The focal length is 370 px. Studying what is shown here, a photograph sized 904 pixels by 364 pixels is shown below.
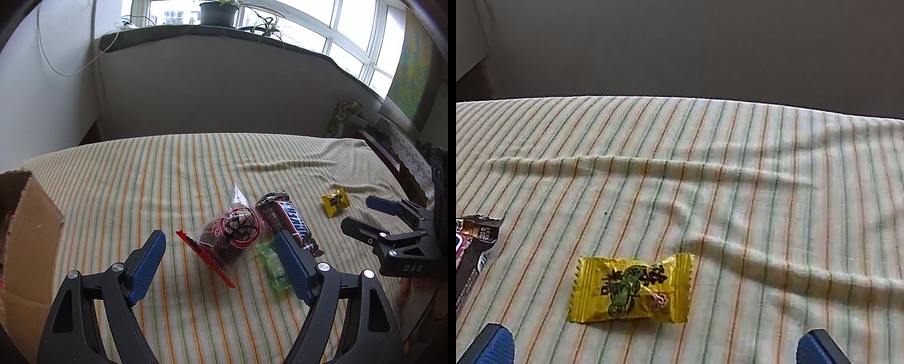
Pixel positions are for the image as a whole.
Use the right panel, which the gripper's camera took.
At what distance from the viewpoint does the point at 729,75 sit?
0.645m

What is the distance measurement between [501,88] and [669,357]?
0.806 meters

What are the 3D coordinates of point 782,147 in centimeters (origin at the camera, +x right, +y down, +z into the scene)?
(5.7, -2.0, 20.3)

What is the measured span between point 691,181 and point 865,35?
20.77 inches

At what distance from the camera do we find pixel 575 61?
2.250ft

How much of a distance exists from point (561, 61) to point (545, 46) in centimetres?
4.6

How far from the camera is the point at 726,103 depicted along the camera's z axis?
0.241 metres

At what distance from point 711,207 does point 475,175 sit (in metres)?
0.140

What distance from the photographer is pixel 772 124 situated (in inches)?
8.70

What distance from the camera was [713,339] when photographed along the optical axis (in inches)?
5.01

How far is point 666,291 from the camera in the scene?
133 mm

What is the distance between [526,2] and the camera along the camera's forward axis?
612 mm

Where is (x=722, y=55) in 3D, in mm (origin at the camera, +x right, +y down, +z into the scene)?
(76, -221, 622)

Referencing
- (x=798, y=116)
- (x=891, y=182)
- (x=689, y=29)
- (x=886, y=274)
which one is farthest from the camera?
(x=689, y=29)

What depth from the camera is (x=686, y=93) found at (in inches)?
27.10

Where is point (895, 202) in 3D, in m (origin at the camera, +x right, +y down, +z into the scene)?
(0.113, 0.008, 0.172)

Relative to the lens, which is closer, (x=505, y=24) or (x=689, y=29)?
(x=689, y=29)

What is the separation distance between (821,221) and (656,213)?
0.078m

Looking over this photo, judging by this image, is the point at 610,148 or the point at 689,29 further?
the point at 689,29

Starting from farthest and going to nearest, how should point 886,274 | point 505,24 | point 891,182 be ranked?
point 505,24
point 891,182
point 886,274

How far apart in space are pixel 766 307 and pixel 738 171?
2.96 inches

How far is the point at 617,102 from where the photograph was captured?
24.6 cm

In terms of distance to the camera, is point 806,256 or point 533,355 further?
point 806,256
